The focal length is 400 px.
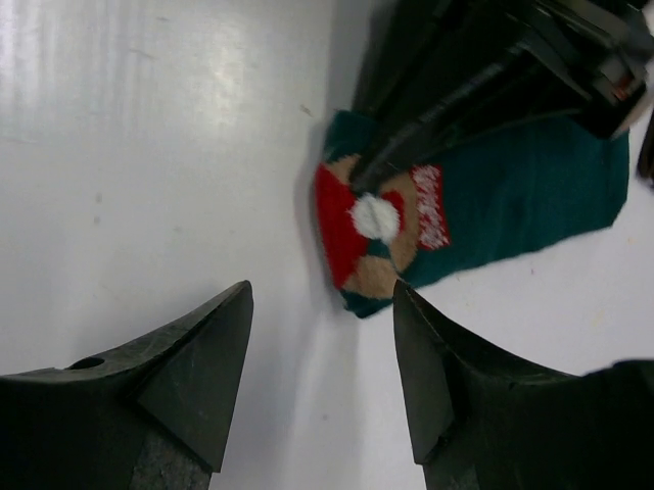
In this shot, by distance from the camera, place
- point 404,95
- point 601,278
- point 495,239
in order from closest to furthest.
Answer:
point 404,95 → point 495,239 → point 601,278

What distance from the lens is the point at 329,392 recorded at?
7.78 inches

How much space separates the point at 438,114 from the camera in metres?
0.141

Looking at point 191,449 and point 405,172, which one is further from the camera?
point 405,172

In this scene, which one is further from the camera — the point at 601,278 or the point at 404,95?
the point at 601,278

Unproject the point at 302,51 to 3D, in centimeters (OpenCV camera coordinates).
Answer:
(-1.4, -8.1, 17.0)

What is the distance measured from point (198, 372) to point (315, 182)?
0.325 feet

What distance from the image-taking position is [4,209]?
12.9 centimetres

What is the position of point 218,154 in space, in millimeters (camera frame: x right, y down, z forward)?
(-46, -35, 158)

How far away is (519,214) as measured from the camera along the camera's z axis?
230mm

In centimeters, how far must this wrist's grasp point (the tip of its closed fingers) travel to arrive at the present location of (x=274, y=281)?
3.5

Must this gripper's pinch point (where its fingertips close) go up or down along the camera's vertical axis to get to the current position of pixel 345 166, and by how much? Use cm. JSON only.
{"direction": "up", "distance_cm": 4.9}

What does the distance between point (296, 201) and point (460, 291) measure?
115mm

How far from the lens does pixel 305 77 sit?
0.562ft

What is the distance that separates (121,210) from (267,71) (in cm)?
7.9

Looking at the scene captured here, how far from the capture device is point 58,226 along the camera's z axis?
136mm

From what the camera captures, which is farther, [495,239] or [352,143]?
[495,239]

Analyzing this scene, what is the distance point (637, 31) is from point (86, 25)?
7.26 inches

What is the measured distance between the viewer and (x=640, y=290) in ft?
1.102

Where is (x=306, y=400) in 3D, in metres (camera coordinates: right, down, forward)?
(-0.014, 0.076, 0.192)

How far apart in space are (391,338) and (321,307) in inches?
1.87

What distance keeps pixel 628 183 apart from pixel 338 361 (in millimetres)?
271

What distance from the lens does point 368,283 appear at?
0.549 feet

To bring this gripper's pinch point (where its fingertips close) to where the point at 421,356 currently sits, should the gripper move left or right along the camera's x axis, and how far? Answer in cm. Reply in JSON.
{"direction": "right", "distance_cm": 2.6}

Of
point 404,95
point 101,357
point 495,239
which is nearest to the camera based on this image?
point 101,357

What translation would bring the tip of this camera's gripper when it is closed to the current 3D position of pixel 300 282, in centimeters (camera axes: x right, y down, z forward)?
(-1.0, -0.1, 3.3)

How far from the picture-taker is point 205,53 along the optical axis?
152mm
